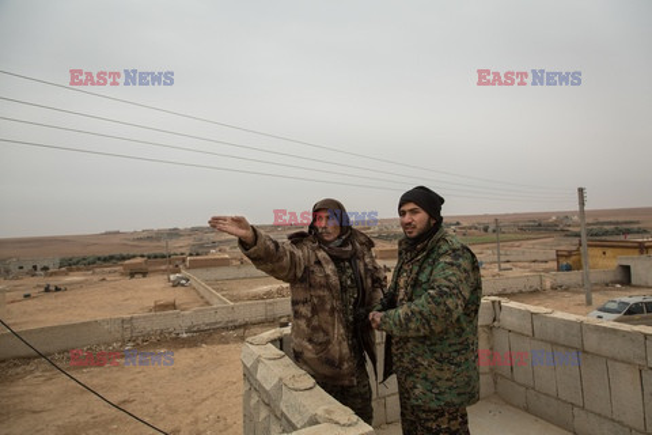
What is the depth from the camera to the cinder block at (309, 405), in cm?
208.2
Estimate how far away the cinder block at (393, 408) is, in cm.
386.4
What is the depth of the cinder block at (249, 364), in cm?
305.5
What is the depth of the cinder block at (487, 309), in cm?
435.5
